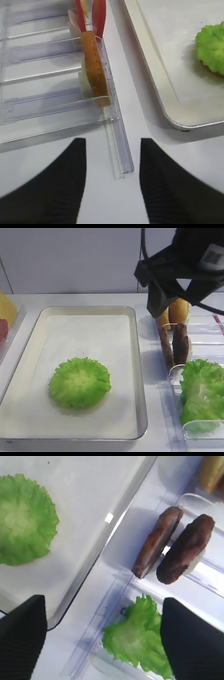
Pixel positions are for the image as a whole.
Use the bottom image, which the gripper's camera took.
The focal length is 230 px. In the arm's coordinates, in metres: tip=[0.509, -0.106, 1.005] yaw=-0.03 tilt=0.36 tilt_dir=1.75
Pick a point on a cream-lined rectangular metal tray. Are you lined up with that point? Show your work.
Cream-lined rectangular metal tray: at (97, 545)
Where the gripper would land: (116, 574)
Gap right in the image ~ -0.027 m
Gap up in the image ~ 0.041 m
Image right, in the arm's axes = (cos(yaw), sin(yaw)) = (cos(-0.03), sin(-0.03)) = (1.000, -0.030)
Image up, in the arm's axes = (-sin(yaw), cos(yaw)) = (0.030, 1.000)
Move = gap right * image right + gap up * image up = -0.027 * (1.000, -0.030) + 0.041 * (0.030, 1.000) = (-0.026, 0.042) m
New position = tip + move = (0.509, -0.106) + (-0.026, 0.042) = (0.483, -0.064) m
Length of the move = sqrt((-0.026)**2 + 0.042**2) = 0.049 m
Lined up (within 0.02 m)? 0.049 >= 0.02, so no
